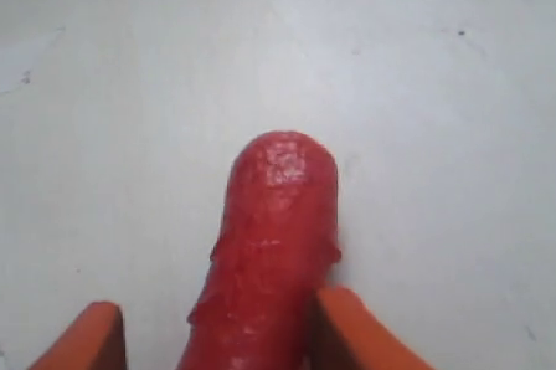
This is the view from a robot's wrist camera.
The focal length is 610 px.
Point to the red ridged sausage, then give the depth in cm.
255,317, 12 centimetres
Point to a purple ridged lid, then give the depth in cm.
not in view
